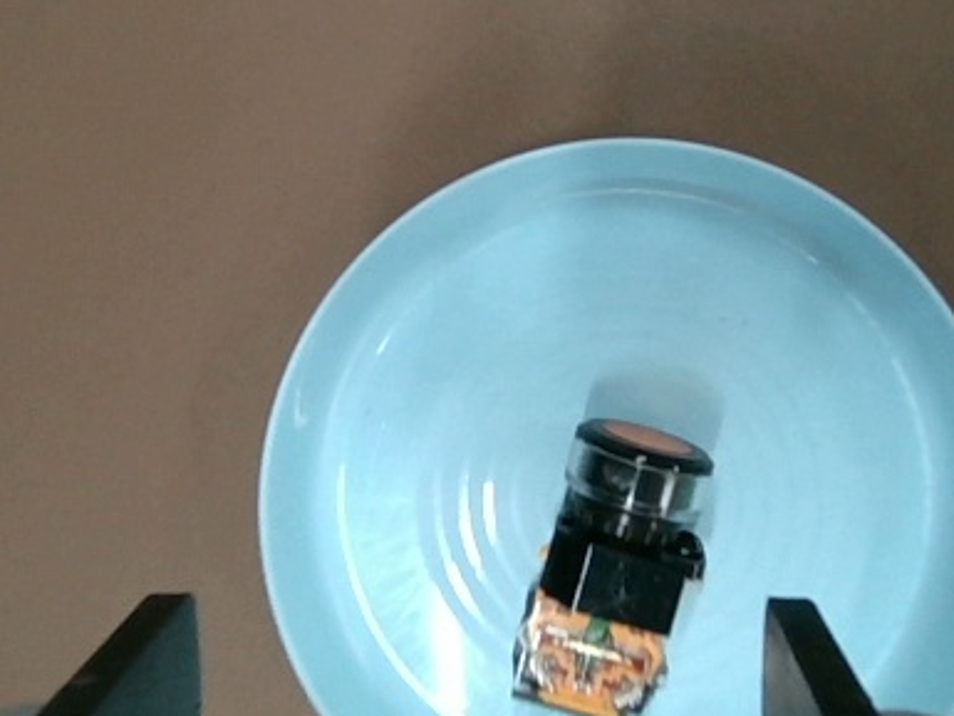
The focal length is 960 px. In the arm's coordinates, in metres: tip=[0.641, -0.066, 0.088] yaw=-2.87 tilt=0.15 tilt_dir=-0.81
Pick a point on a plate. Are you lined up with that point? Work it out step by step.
Plate: at (385, 427)
Where the gripper would land: (528, 541)
Offset right in the picture: about -0.036 m
Offset up in the picture: about 0.031 m
Picture right, in the arm's axes = (cos(yaw), sin(yaw)) = (cos(-2.87), sin(-2.87)) = (-0.963, -0.268)
Picture up, in the arm's axes = (-sin(yaw), cos(yaw)) = (0.268, -0.963)
Move = offset right * picture right + offset up * picture up = -0.036 * (-0.963, -0.268) + 0.031 * (0.268, -0.963) = (0.043, -0.020) m
Goal = tip + move = (0.641, -0.066) + (0.043, -0.020) = (0.684, -0.086) m
Distance to move = sqrt(0.043^2 + (-0.020)^2) = 0.047 m
Lined up (within 0.02 m)? 0.047 >= 0.02, so no
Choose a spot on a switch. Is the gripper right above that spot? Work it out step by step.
Switch: at (613, 553)
Where the gripper would land: (528, 541)
Offset right in the picture: about 0.023 m
Offset up in the picture: about 0.003 m
Picture right, in the arm's axes = (cos(yaw), sin(yaw)) = (cos(-2.87), sin(-2.87)) = (-0.963, -0.268)
Picture up, in the arm's axes = (-sin(yaw), cos(yaw)) = (0.268, -0.963)
Move = offset right * picture right + offset up * picture up = 0.023 * (-0.963, -0.268) + 0.003 * (0.268, -0.963) = (-0.021, -0.009) m
Goal = tip + move = (0.641, -0.066) + (-0.021, -0.009) = (0.620, -0.075) m
Distance to move = sqrt((-0.021)^2 + (-0.009)^2) = 0.023 m
Lined up (within 0.02 m)? 0.023 >= 0.02, so no
